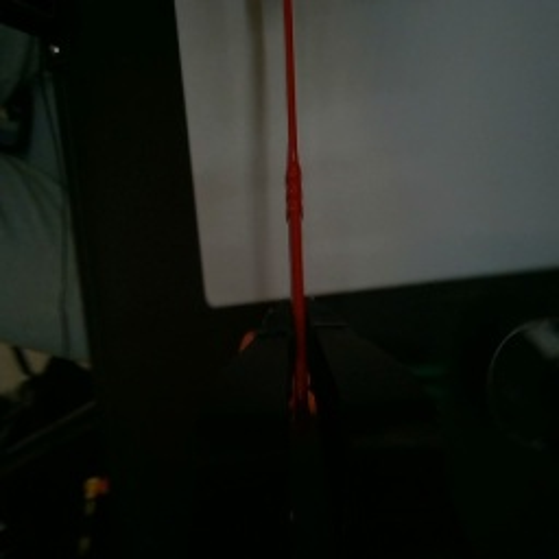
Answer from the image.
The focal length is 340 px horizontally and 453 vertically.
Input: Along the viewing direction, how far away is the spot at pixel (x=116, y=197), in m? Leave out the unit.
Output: 0.286
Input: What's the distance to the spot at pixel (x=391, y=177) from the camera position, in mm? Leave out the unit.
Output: 224
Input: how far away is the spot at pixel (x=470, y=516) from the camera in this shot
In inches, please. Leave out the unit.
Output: 9.6
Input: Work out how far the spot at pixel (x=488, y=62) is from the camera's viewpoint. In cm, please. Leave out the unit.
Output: 19.9
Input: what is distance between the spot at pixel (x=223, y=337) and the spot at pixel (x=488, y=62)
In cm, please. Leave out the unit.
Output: 22.6
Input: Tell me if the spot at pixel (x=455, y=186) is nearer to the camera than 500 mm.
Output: yes
